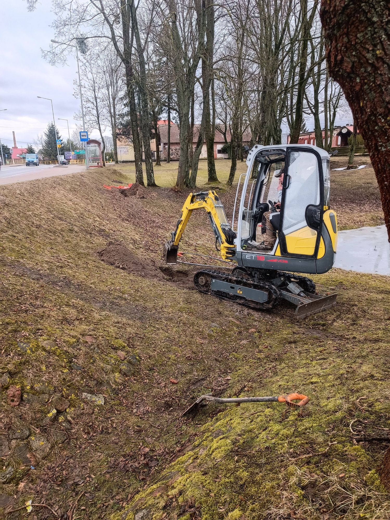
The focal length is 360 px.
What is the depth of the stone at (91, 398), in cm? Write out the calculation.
Opposite edges: (81, 397), (104, 399)
Physical span ≈ 24.6 cm
Apparent span = √((104 − 81)² + (399 − 397)²) = 23 px
Depth = focal length × physical span / apparent span = 360 × 24.6 / 23 = 385.0 cm
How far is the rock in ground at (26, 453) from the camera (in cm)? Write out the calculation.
Opposite edges: (21, 444), (34, 465)
Physical span ≈ 21.4 cm
Apparent span = √((34 − 21)² + (465 − 444)²) = 25 px
Depth = focal length × physical span / apparent span = 360 × 21.4 / 25 = 308.2 cm
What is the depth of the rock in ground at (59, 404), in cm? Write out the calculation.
Opposite edges: (53, 396), (66, 409)
Physical span ≈ 18.1 cm
Apparent span = √((66 − 53)² + (409 − 396)²) = 18 px
Depth = focal length × physical span / apparent span = 360 × 18.1 / 18 = 362.0 cm
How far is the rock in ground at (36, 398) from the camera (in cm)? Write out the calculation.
Opposite edges: (22, 397), (49, 398)
Physical span ≈ 26.8 cm
Apparent span = √((49 − 22)² + (398 − 397)²) = 27 px
Depth = focal length × physical span / apparent span = 360 × 26.8 / 27 = 357.3 cm
